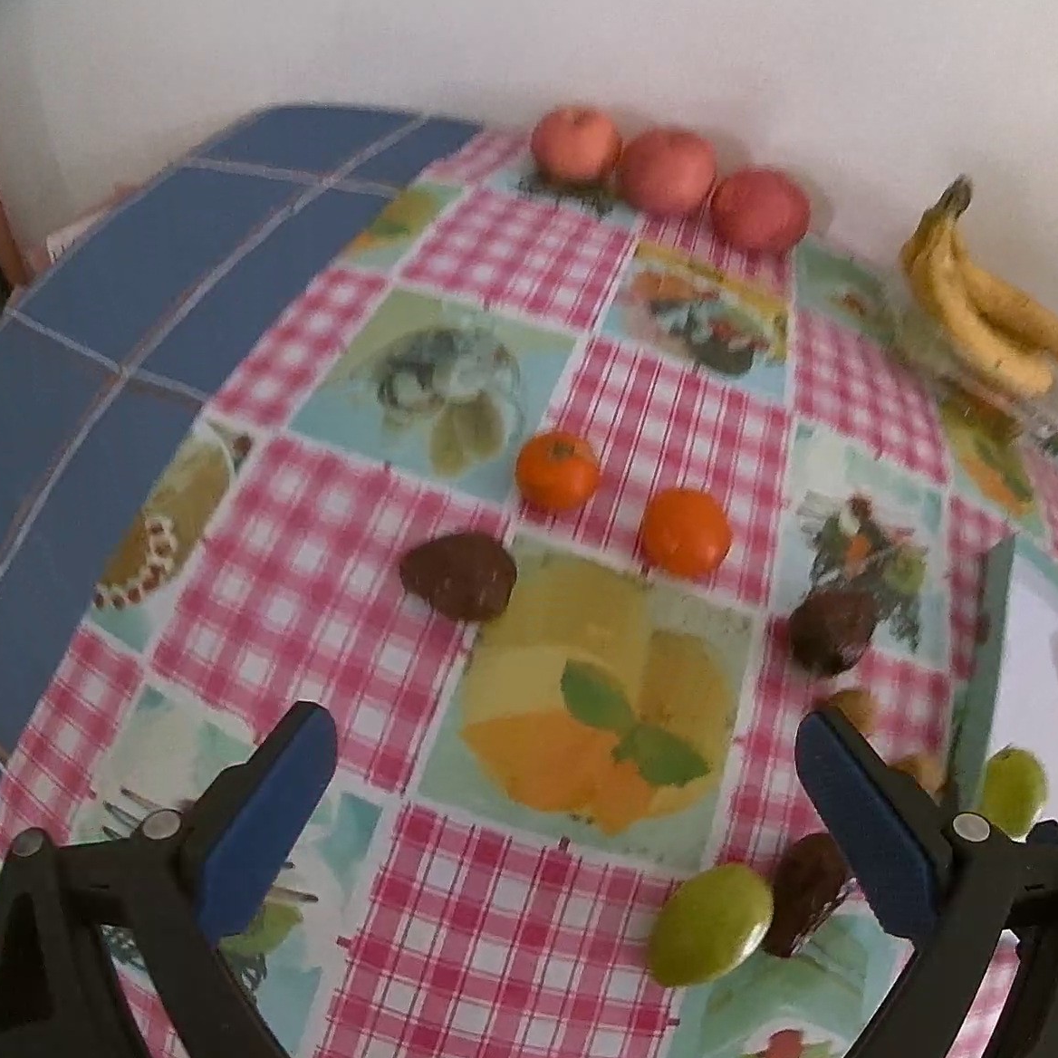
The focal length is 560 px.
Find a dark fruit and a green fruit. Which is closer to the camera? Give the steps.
Dark fruit: pixel (465, 574), depth ~ 19.8 cm
Green fruit: pixel (716, 918), depth ~ 15.3 cm
Depths: 15.3 < 19.8
Closer: green fruit
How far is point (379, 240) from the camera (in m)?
0.307
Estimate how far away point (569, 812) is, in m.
0.191
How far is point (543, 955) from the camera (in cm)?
16.2
